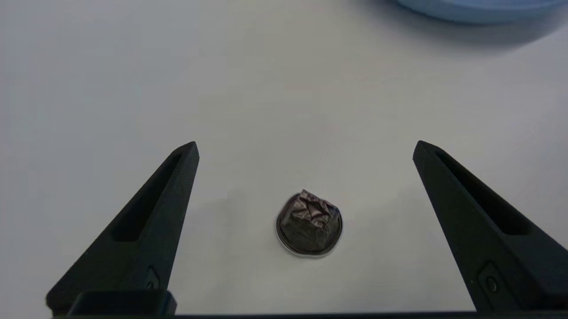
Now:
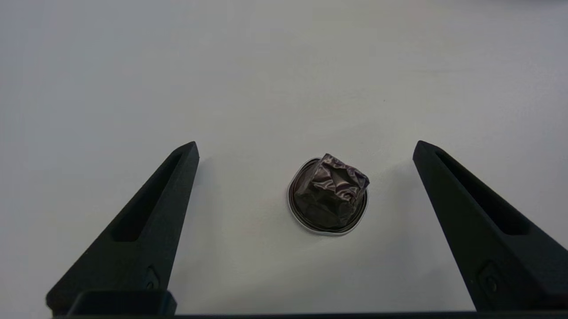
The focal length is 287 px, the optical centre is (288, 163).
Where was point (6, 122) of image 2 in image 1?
[44, 172]
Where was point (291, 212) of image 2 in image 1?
[279, 239]
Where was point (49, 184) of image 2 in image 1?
[78, 223]
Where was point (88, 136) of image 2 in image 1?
[110, 181]
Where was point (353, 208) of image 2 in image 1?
[326, 233]
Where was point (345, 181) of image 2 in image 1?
[318, 211]
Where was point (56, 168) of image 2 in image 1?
[83, 209]
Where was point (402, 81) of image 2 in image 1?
[370, 124]
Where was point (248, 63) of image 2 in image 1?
[241, 115]
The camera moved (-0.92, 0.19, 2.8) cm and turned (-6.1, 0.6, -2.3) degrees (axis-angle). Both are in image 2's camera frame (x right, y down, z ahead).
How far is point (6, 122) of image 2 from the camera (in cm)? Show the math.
Same point in image 1: (44, 172)
Lens distortion: small
With the camera's turn undone = (44, 172) rotated by (6.1, -0.6, 2.3) degrees = (38, 131)
Shift in x = 38 - 6 = 32 px
Pixels from centre = 38 - 288 = -250 px
Depth = (focal length * move right - pixels from centre * move ahead) / shift = (287 * (-0.92) - (-250) * 2.8) / 32 = (-264.04 - (-700)) / 32 = 435.96 / 32 = 13.6 cm
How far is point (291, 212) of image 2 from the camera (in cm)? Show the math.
Same point in image 1: (279, 239)
Lens distortion: small
With the camera's turn undone = (279, 239) rotated by (6.1, -0.6, 2.3) degrees = (274, 207)
Shift in x = 274 - 291 = -17 px
Pixels from centre = 274 - 288 = -14 px
Depth = (focal length * move right - pixels from centre * move ahead) / shift = (287 * (-0.92) - (-14) * 2.8) / (-17) = (-264.04 - (-39.2)) / (-17) = -224.84 / (-17) = 13.2 cm
